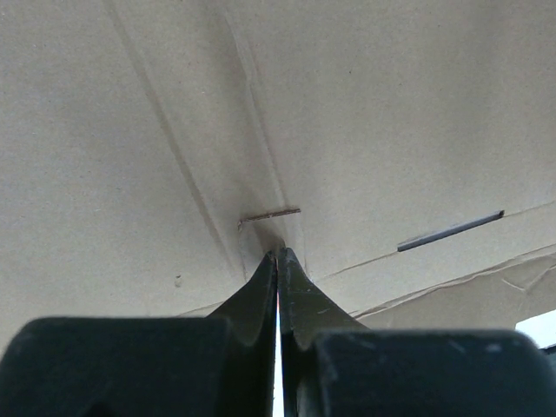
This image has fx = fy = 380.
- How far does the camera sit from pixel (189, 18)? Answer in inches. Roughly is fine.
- Looks like 4 in.
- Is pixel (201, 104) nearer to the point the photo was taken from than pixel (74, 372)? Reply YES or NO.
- NO.
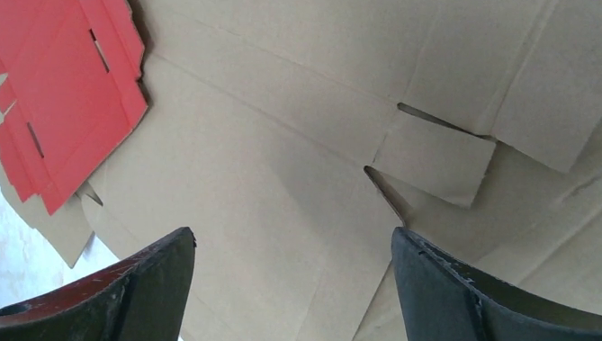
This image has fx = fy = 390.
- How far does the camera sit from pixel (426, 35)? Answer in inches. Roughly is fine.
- Looks like 6 in.
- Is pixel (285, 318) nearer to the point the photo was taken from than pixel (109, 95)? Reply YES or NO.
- YES.
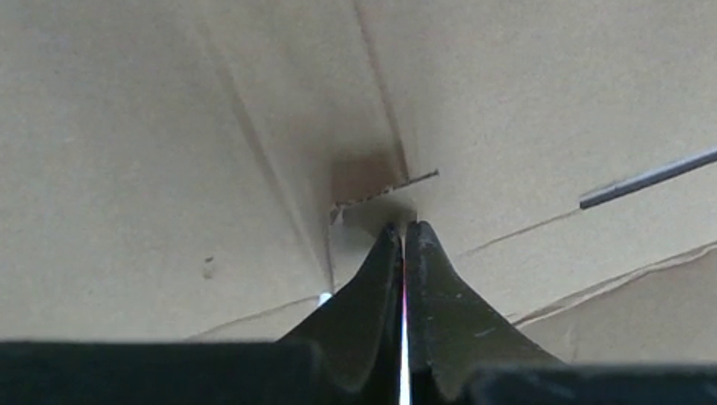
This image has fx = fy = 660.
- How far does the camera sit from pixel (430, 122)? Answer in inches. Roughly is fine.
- Looks like 6 in.
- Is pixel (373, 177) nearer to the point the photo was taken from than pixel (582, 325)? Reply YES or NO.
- YES.
